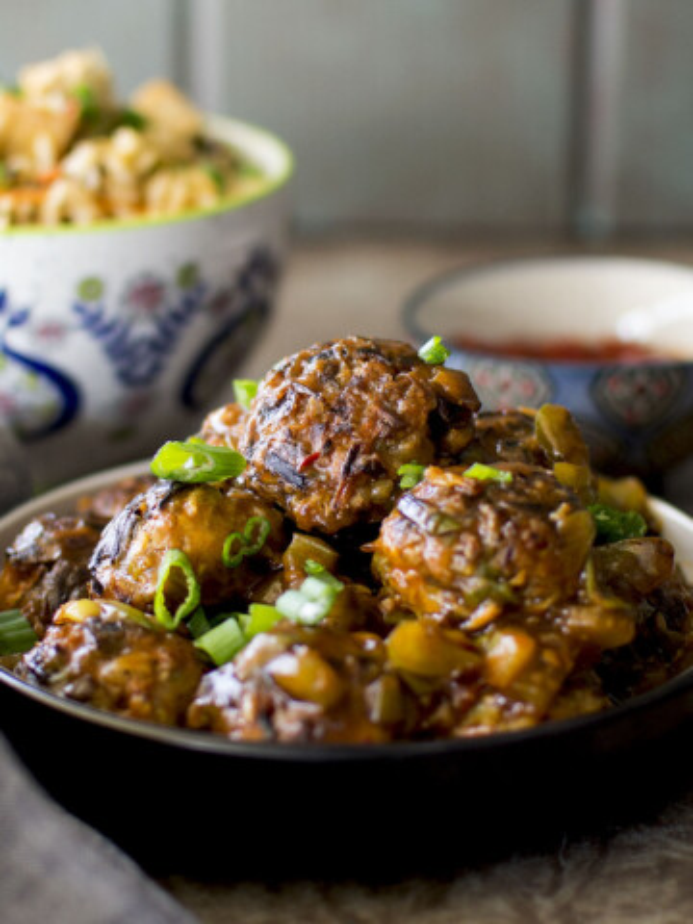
Ignore everything else; how wide is the chopped green onion at <197, 462>? 0.8cm
open gripper how much for the fried manchurian ball at <351, 428>? 4.4cm
Tell me the distance from the camera to the chopped green onion at <197, 462>. 37.0cm
Give the true size of the chopped green onion at <197, 462> along its longest axis. 1.7cm
